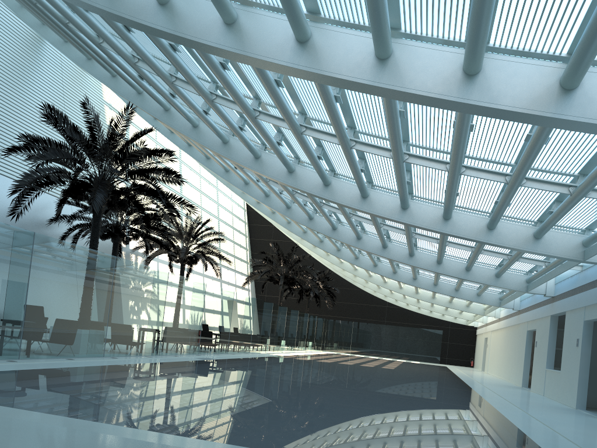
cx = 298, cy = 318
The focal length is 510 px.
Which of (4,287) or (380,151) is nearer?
(380,151)

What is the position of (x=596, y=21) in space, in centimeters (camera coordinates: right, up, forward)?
(239, 237, 407)

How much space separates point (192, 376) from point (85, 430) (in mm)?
6413

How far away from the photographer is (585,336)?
13.0 metres

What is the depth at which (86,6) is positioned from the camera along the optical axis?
6.64 meters

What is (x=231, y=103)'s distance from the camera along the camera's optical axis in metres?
9.49

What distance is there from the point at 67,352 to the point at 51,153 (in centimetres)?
487

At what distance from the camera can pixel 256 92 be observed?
9.04 m

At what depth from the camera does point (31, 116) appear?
2009 cm

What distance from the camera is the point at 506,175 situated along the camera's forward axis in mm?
8245

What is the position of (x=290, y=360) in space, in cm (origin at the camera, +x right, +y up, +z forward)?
(-34, -184, 2219)

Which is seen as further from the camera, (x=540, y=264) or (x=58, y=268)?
(x=540, y=264)

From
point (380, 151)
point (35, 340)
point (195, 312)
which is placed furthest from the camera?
point (195, 312)

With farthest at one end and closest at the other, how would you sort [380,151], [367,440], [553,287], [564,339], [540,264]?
[553,287] > [564,339] > [540,264] > [380,151] > [367,440]

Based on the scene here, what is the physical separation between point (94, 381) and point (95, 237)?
6623mm

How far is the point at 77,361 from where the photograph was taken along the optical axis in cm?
1147

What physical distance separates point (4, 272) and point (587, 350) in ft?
44.4

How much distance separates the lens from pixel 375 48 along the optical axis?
17.7ft

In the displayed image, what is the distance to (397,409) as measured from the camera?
9.29 m

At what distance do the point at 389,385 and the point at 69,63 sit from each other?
20.4 metres

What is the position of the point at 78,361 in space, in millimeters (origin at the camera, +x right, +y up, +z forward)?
(-4971, -980, 11512)

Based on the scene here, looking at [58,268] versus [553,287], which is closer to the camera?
[58,268]

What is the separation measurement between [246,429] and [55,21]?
1066 centimetres
